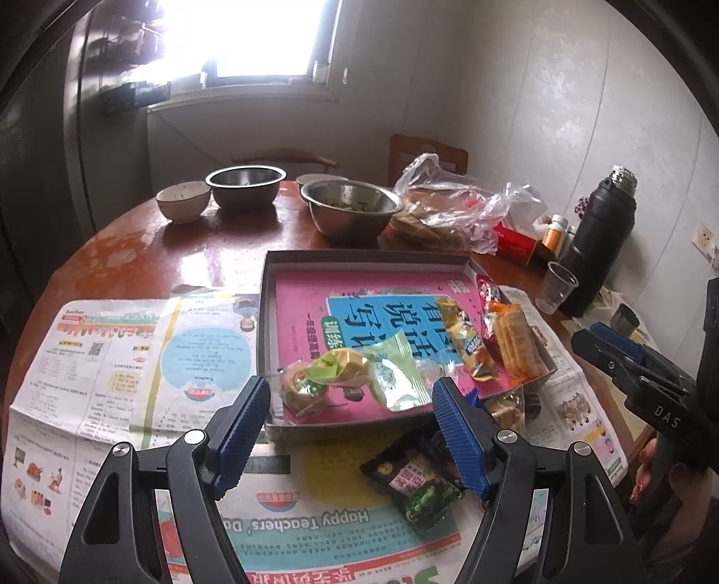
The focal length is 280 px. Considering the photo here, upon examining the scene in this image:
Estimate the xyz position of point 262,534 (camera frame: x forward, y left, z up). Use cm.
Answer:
(13.6, 6.3, -15.6)

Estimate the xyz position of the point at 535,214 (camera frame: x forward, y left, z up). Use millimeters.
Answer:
(474, -385, 197)

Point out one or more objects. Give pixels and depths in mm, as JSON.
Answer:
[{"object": "green-wrapped pastry", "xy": [315, 382], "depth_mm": 200}, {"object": "dark green-and-black packet", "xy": [416, 481], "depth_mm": 165}, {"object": "shallow grey cardboard tray", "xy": [360, 258], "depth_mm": 361}, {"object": "newspaper-covered round table", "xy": [135, 360], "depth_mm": 215}]

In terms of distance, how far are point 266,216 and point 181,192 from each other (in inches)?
7.81

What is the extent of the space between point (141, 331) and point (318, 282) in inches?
8.74

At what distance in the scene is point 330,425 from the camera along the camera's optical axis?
17.4 cm

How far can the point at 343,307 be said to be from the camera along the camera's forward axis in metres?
0.310

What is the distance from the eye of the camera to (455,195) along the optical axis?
43.6 cm

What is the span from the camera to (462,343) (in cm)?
27.3

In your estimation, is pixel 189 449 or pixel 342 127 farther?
pixel 342 127

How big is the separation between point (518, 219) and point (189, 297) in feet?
1.973

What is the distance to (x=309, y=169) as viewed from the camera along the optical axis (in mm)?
1210

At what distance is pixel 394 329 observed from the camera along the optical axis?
0.296 m

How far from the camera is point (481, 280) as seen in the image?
0.339 m

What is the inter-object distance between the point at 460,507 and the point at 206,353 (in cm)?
26.6

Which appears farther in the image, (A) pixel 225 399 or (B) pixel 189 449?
(A) pixel 225 399

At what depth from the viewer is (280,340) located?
0.849 ft
